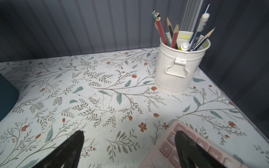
Along the approach direction, how far is the pink calculator at column 167, row 150 past the fingertips, in mm? Reply in plain English. The pink calculator at column 167, row 150 lies ahead of the gripper tips, along the gripper axis, by 28 mm.
Is the pink calculator at column 167, row 150 leftward or rightward of the gripper? Reply in plain English. Measured against the claw, the pink calculator at column 167, row 150 lies right.
What vertical jog, in the gripper's frame, puts the fingertips in line with the pink calculator at column 167, row 150, in mm? Reply in plain English. Looking through the wrist camera, the vertical separation between the gripper's forward line and the pink calculator at column 167, row 150 is 73 mm down.
